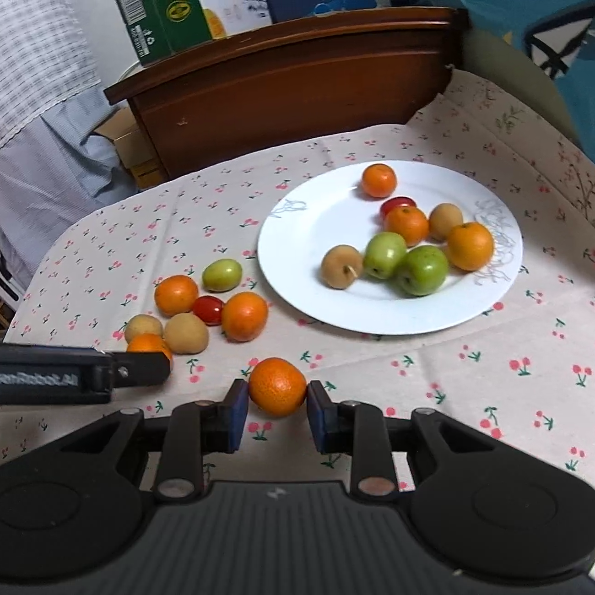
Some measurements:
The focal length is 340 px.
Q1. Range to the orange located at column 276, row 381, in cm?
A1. 14.1 cm

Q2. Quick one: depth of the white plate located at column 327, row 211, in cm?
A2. 28.9 cm

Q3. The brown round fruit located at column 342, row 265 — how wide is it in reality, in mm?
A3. 29 mm

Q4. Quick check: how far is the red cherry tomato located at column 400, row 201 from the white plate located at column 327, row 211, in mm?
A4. 68 mm

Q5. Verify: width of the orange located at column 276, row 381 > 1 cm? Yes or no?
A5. Yes

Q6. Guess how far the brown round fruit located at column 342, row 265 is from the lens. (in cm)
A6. 21.0 cm

